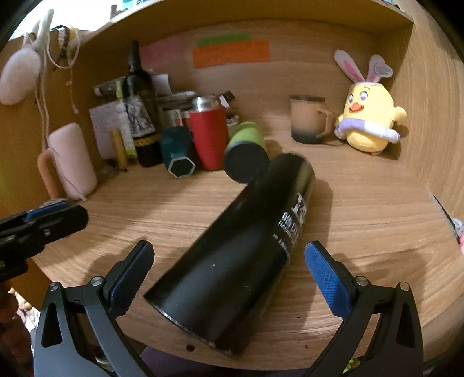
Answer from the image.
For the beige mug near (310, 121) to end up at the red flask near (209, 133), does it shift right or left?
left
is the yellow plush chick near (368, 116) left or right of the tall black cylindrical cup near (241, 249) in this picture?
right
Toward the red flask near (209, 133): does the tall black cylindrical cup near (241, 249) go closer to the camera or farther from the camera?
farther
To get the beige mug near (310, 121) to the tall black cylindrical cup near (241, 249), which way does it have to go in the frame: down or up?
down
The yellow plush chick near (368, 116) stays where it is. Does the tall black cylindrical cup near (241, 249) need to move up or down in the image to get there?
up
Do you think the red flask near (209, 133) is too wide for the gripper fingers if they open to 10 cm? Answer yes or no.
no
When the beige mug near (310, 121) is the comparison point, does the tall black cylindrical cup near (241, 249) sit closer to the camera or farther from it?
closer
